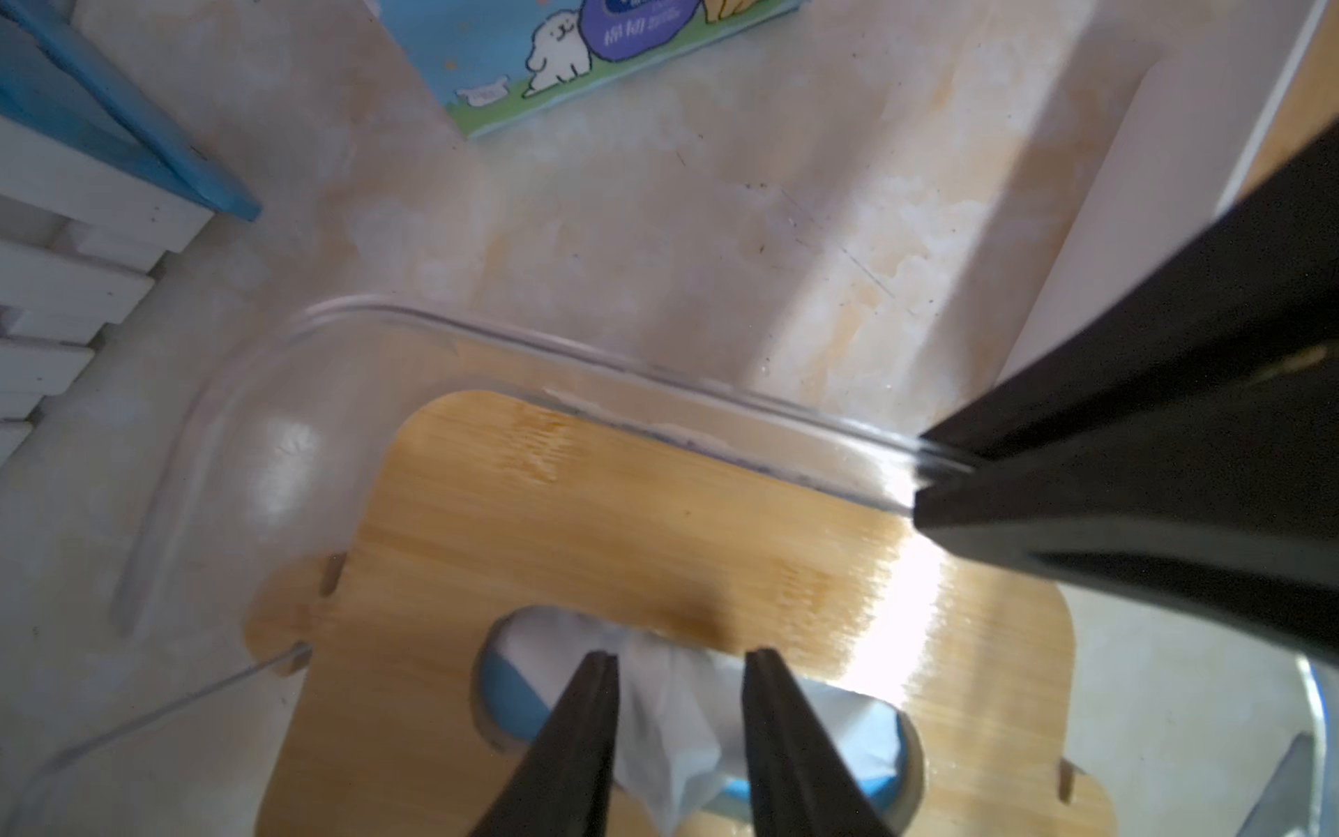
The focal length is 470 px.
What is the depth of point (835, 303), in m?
0.18
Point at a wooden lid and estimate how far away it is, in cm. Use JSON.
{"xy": [616, 522], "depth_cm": 10.1}
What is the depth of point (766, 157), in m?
0.18
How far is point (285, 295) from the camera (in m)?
0.17
